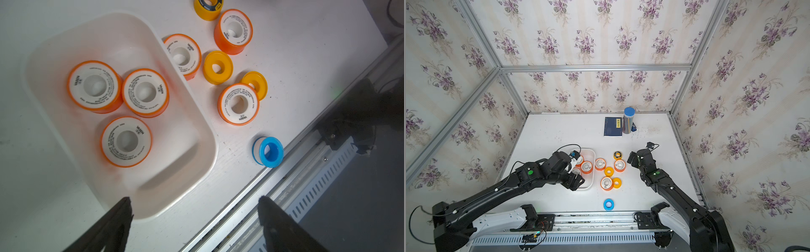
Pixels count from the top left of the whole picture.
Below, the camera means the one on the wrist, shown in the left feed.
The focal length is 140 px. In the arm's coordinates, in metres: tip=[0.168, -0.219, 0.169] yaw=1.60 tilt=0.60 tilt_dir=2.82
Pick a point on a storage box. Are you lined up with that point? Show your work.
Storage box: at (173, 139)
Going straight down, the gripper lands at: (180, 164)
Offset right in the image: about -0.013 m
Offset up in the image: about 0.039 m
Image right, in the arm's axes = (cos(yaw), sin(yaw)) = (cos(1.60), sin(1.60)) = (-0.029, 1.000)
Image up, in the arm's axes = (-sin(yaw), cos(yaw)) = (-1.000, -0.029)
Move = offset right * image right + offset up * image up = -0.013 * (-0.029, 1.000) + 0.039 * (-1.000, -0.029) = (-0.039, -0.014) m
Goal = tip + move = (0.168, -0.219) + (-0.039, -0.014) = (0.129, -0.233) m
Length of the move = sqrt((-0.039)^2 + (-0.014)^2) = 0.041 m
Lined up (within 0.02 m)? 0.041 >= 0.02, so no
